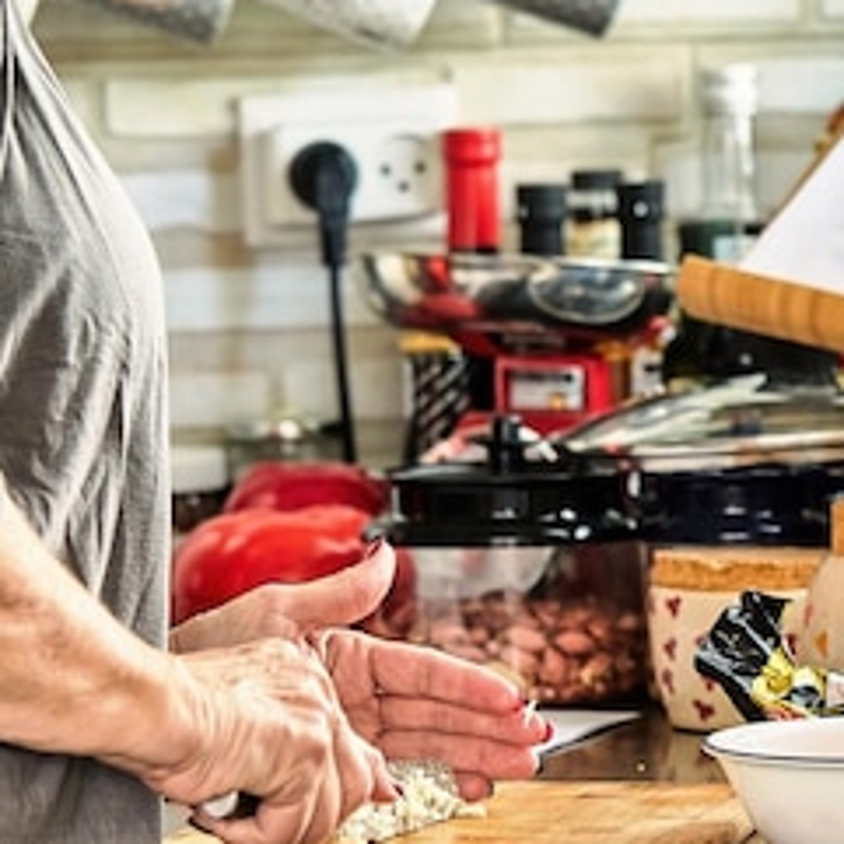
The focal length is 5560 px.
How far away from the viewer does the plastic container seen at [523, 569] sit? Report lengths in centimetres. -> The depth is 286.7cm.
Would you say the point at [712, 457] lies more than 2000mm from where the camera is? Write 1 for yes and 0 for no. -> 1
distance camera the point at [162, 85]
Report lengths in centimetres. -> It's roughly 352.2cm from the lens.
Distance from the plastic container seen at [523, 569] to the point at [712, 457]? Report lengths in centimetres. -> Approximately 11.9cm.
